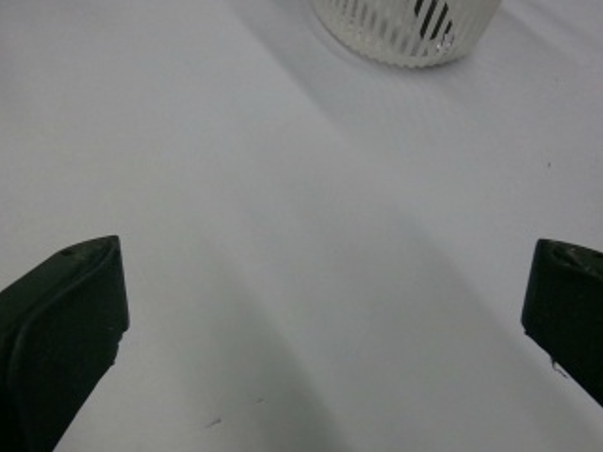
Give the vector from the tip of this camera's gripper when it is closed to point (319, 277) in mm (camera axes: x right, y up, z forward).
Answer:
(3, -17, 76)

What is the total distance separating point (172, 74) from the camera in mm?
245

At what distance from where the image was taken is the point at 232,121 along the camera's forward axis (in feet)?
0.76

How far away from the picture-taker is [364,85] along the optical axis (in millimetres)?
251

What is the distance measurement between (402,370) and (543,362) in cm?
6.2

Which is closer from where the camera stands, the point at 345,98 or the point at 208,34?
the point at 345,98

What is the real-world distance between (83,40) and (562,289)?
0.29m

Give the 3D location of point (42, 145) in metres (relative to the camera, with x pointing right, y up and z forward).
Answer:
(-0.138, 0.043, 0.213)

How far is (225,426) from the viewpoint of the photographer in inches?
6.13

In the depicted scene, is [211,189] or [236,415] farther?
[211,189]

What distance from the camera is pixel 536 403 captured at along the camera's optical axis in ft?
0.55

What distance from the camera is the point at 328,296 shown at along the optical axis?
18.4cm

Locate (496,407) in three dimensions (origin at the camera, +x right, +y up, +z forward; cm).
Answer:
(7.8, -7.3, 16.7)

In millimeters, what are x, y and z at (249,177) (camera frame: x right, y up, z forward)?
(-27, 25, 212)

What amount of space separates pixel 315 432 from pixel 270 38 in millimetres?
232

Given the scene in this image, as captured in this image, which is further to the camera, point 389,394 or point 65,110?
point 65,110

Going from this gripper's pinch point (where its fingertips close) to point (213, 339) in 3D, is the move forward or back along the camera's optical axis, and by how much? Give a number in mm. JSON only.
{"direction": "forward", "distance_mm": 58}

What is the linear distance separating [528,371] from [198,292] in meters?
0.14

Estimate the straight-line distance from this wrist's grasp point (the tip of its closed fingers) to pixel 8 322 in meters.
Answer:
0.07

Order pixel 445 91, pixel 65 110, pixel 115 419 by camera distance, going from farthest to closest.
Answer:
pixel 445 91 → pixel 65 110 → pixel 115 419

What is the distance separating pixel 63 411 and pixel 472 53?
0.965ft

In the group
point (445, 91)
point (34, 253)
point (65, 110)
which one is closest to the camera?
point (34, 253)

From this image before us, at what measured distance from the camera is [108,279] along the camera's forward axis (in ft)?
0.25

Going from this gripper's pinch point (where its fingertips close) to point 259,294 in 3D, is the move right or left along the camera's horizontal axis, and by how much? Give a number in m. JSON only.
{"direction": "left", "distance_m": 0.024}

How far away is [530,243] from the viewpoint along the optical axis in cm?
20.5

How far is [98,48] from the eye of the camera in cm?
25.3

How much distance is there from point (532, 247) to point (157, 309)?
180mm
